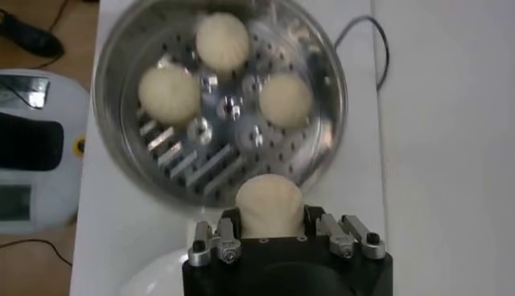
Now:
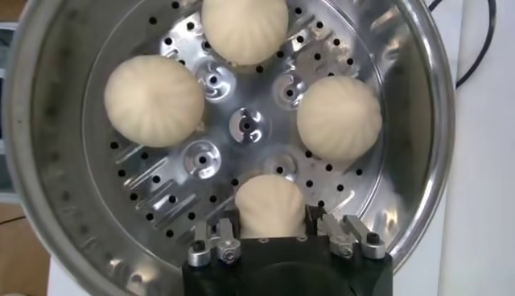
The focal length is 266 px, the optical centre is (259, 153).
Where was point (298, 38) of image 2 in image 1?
[257, 54]
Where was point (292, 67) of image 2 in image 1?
[254, 72]
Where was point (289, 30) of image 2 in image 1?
[250, 50]
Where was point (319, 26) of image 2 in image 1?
[269, 46]
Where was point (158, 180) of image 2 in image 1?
[171, 145]
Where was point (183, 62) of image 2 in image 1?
[185, 71]
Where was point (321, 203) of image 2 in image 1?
[281, 157]
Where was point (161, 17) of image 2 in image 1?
[169, 44]
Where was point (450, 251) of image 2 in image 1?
[391, 212]
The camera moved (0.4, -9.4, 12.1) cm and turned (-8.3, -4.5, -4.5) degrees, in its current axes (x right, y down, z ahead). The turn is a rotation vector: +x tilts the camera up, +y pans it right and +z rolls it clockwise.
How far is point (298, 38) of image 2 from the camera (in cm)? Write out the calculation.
Match in image 1: (257, 54)
Lens distortion: small
Corrected for the turn = (257, 54) rotated by (8.3, 4.5, 4.5) degrees = (288, 8)
Shift in y = 8 − 38 = -30 px
Pixels from centre = 8 − 153 = -145 px
Depth = (focal length × move down − pixels from centre × move ahead) / shift = (266 × (-9.4) − (-145) × 12.1) / (-30) = (-2500.4 − (-1754.5)) / (-30) = -745.9 / (-30) = 24.9 cm
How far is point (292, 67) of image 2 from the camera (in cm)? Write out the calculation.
Match in image 1: (254, 72)
Lens distortion: small
Corrected for the turn = (254, 72) rotated by (8.3, 4.5, 4.5) degrees = (284, 28)
Shift in y = 28 − 67 = -39 px
Pixels from centre = 28 − 153 = -125 px
Depth = (focal length × move down − pixels from centre × move ahead) / shift = (266 × (-9.4) − (-125) × 12.1) / (-39) = (-2500.4 − (-1512.5)) / (-39) = -987.9 / (-39) = 25.3 cm
